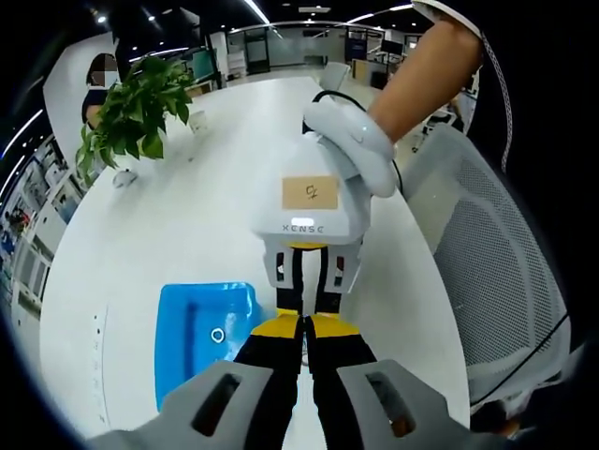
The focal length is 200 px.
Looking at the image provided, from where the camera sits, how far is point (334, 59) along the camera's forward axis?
457.9 centimetres

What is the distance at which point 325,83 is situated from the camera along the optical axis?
92.7 cm

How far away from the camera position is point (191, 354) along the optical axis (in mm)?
179

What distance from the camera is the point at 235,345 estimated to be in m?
0.193

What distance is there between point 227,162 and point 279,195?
16.07 inches

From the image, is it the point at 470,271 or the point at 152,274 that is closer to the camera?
the point at 470,271

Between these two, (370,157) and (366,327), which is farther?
(366,327)

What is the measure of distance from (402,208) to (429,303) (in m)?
0.172

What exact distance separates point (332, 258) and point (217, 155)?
44.9 centimetres

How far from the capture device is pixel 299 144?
0.312 ft

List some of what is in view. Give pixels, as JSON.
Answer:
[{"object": "mesh chair", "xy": [497, 253]}]

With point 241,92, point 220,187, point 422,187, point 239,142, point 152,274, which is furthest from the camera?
point 241,92

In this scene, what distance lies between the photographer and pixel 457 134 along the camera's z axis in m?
0.232

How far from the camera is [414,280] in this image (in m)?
0.235

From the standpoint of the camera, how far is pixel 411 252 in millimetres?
263

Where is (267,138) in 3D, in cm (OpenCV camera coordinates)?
(-10.1, -24.2, 50.3)

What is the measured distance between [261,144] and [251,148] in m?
0.029

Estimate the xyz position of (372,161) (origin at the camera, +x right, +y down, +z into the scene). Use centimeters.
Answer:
(3.1, -2.9, 8.2)
